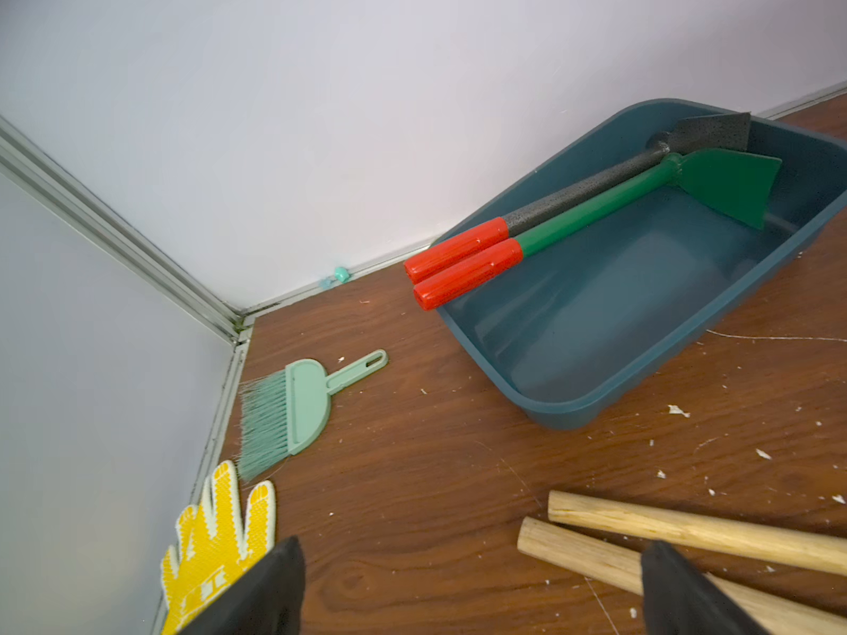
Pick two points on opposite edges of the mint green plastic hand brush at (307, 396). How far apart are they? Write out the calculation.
True size ≈ 18.5 cm
Edge pixels: (241, 435), (385, 352)
Apparent size = √((385 - 241)² + (435 - 352)²) = 166 px
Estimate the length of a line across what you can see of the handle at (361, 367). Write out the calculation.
True size ≈ 7.9 cm
Edge pixels: (326, 387), (387, 354)
Apparent size = √((387 - 326)² + (387 - 354)²) = 69 px
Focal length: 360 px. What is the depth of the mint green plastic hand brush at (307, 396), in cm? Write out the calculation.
Distance = focal length · true size / apparent size = 360 · 18.5 / 166 = 40.1 cm
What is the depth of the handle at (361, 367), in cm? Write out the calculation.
Distance = focal length · true size / apparent size = 360 · 7.9 / 69 = 41.2 cm
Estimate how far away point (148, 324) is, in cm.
45.4
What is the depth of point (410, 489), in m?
0.327
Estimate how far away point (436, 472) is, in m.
0.328
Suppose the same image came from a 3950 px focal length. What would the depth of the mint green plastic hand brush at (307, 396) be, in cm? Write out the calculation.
Distance = focal length · true size / apparent size = 3950 · 18.5 / 166 = 440.2 cm
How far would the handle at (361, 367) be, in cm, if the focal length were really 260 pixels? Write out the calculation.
Distance = focal length · true size / apparent size = 260 · 7.9 / 69 = 29.8 cm
